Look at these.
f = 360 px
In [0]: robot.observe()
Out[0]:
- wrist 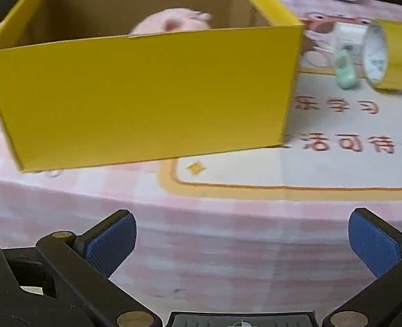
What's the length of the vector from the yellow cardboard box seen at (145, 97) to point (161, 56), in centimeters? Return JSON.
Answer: {"value_cm": 3.6}
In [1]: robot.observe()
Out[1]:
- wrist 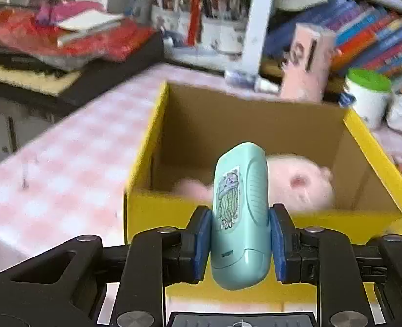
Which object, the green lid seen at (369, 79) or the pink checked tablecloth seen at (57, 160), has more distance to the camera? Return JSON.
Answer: {"value": "green lid"}
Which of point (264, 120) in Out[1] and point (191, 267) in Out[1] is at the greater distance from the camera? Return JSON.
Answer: {"value": "point (264, 120) in Out[1]"}
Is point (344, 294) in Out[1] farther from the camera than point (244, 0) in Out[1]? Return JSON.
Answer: {"value": false}
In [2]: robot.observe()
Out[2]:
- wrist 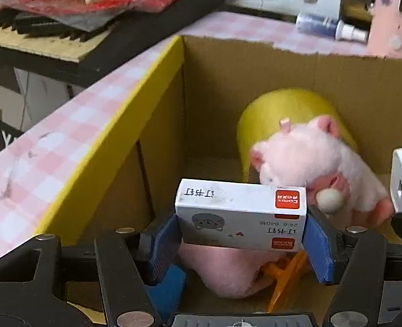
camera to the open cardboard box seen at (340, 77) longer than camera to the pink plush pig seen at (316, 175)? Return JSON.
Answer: {"value": true}
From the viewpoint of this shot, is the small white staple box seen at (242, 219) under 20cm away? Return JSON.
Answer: {"value": true}
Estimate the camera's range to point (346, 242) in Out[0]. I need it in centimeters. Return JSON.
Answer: {"value_cm": 28.9}
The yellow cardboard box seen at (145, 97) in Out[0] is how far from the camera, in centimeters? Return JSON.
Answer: {"value_cm": 27.0}
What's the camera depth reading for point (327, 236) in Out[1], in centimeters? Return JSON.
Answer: {"value_cm": 9.6}
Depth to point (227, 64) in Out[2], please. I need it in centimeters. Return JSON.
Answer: {"value_cm": 27.5}
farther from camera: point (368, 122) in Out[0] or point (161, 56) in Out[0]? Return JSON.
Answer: {"value": "point (368, 122) in Out[0]"}
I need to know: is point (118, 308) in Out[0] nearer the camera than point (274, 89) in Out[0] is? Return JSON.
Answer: {"value": true}
